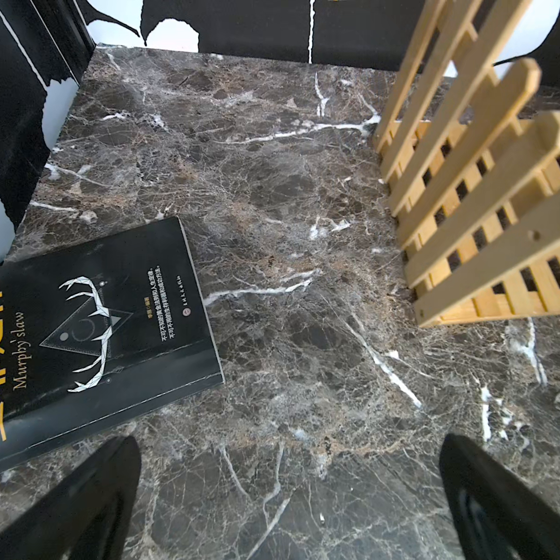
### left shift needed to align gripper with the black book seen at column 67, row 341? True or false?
True.

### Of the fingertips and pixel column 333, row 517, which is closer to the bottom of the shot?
Pixel column 333, row 517 is nearer the bottom of the shot than the fingertips.

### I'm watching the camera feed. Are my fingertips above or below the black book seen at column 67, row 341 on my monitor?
The fingertips appear below the black book seen at column 67, row 341 in the image.

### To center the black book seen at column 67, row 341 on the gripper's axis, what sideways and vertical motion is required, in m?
Go 0.172 m to the left and 0.069 m down.

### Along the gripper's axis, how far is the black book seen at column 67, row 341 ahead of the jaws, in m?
0.134 m ahead.

